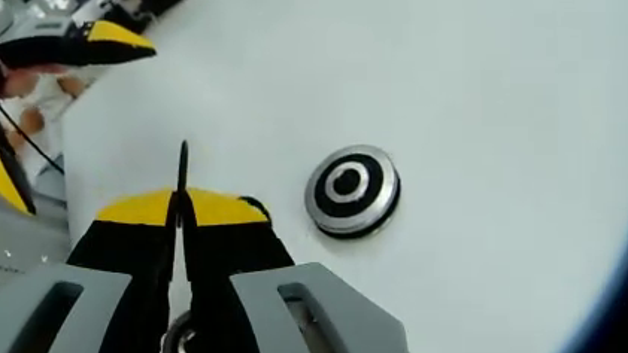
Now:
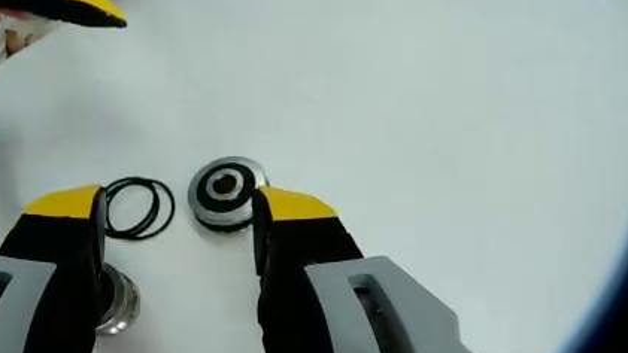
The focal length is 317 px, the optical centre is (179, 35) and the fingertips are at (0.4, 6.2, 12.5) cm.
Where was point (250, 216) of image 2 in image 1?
[382, 215]
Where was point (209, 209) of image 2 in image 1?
[332, 215]
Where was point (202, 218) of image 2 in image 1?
[324, 227]
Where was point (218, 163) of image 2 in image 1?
[335, 157]
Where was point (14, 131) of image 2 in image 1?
[89, 176]
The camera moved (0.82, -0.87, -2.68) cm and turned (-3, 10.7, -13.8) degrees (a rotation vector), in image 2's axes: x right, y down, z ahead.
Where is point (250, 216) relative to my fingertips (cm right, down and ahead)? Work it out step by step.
Match in image 1: (382, 215)
Lens distortion: too large to triangulate
Depth by eye ≈ 13.2 cm
Right of the camera ≈ 3.4 cm
Down from the camera ≈ 8.7 cm
From the fingertips = (right, down, depth) − fingertips = (3.4, 8.7, 13.2) − (0.4, 6.2, 12.5) = (3.0, 2.5, 0.7) cm
Is that point where the fingertips would close? no
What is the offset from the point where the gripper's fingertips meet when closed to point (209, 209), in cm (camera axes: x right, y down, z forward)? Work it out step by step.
Match in image 1: (332, 215)
Lens distortion: too large to triangulate
Depth by eye ≈ 13.9 cm
Right of the camera ≈ 1.5 cm
Down from the camera ≈ 8.6 cm
From the fingertips = (right, down, depth) − fingertips = (1.5, 8.6, 13.9) − (0.4, 6.2, 12.5) = (1.1, 2.4, 1.4) cm
Is that point where the fingertips would close? no
